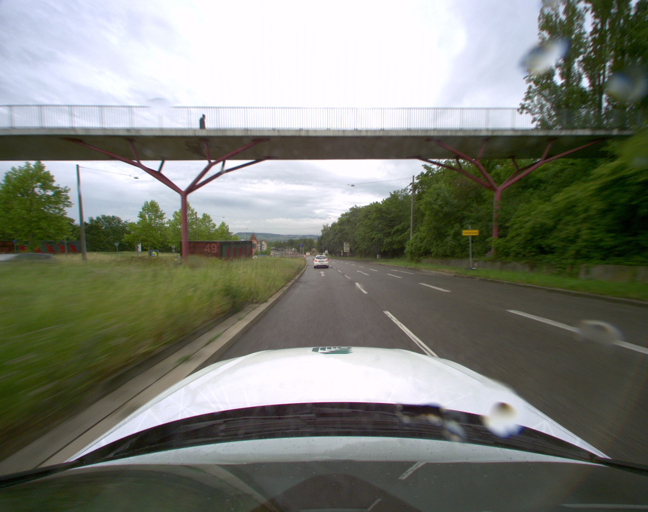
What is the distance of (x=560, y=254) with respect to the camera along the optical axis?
1093 centimetres

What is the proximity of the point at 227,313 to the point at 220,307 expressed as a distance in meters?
0.22

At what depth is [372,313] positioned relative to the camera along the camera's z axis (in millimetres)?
6385

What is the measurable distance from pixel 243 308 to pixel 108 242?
86719 millimetres

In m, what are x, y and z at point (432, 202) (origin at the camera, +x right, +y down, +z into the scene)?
(8.88, -4.42, 20.66)

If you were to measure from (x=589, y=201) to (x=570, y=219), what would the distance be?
6.78 ft

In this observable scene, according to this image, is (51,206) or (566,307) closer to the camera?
(566,307)

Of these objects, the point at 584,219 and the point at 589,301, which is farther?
the point at 584,219

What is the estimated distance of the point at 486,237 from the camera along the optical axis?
16.7m

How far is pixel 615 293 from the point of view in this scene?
7127 millimetres

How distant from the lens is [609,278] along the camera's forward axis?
8.94 meters

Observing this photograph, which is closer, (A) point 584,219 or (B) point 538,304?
(B) point 538,304

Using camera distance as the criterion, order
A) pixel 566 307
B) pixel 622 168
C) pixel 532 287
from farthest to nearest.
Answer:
pixel 532 287, pixel 622 168, pixel 566 307

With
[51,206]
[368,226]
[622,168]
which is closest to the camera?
[622,168]

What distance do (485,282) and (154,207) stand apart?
178 feet

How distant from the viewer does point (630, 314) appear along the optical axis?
18.7ft

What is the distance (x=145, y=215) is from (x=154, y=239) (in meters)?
4.88

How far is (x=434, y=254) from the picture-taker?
22.6 metres

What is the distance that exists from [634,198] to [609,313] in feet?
14.0

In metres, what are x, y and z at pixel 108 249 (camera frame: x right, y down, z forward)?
(-62.50, -1.52, 68.84)

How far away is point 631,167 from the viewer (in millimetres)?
7187

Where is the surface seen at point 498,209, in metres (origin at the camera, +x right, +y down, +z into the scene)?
(10.64, -2.80, 15.19)

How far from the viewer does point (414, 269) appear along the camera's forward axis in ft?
70.2
